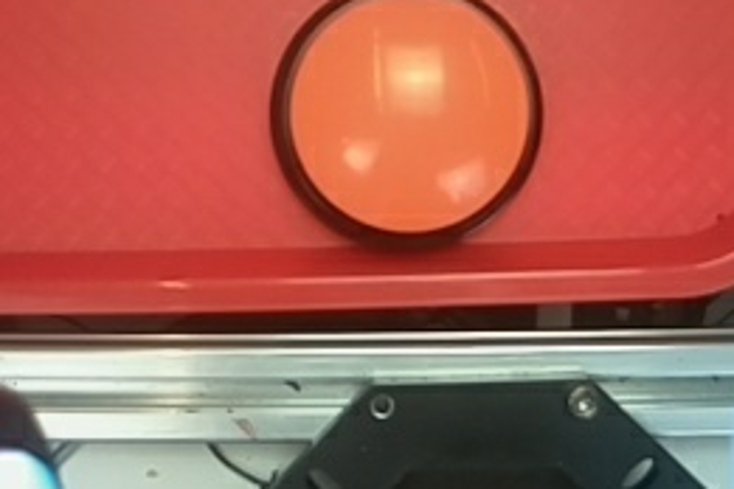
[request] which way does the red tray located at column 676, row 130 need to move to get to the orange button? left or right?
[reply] Left
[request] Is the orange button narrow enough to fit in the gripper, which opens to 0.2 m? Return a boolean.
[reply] True
